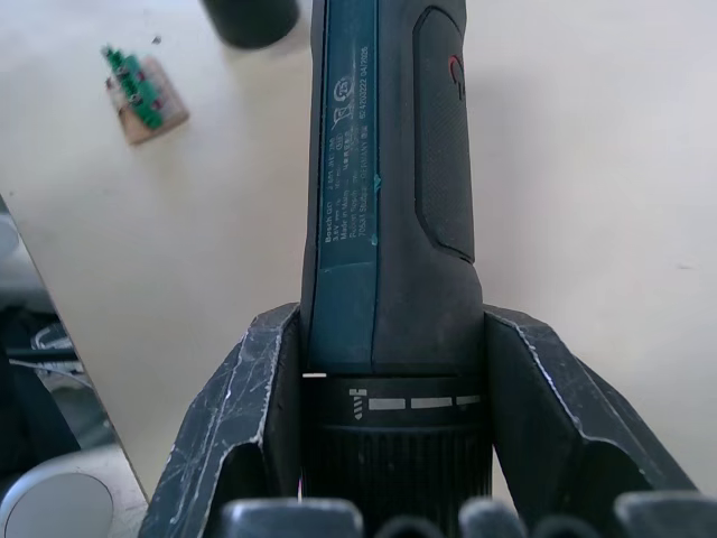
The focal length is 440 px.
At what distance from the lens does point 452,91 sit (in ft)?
0.32

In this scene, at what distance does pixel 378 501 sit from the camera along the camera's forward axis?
2.87 inches

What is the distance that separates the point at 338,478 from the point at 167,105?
0.682 ft

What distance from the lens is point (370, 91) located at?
90 mm

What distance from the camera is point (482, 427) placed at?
79mm

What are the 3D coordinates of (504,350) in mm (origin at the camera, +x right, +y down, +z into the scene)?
(26, 15, 78)

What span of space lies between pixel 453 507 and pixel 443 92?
81 mm

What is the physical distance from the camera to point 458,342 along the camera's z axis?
0.264ft

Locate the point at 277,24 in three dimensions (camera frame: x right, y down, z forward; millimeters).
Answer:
(-40, -122, 216)

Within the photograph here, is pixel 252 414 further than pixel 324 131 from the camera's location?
No

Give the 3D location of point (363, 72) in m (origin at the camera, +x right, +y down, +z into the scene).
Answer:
(0.001, -0.041, 0.092)

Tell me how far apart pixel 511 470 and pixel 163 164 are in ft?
0.64

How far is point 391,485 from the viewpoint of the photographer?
7.3cm

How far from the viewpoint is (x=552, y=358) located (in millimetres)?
68

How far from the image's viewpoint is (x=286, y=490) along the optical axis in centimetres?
6.6

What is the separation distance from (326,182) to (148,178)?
149 millimetres

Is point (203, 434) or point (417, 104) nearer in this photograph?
point (203, 434)

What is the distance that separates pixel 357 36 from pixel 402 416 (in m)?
0.08

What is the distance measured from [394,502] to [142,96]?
0.22 metres

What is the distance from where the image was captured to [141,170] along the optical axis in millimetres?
207
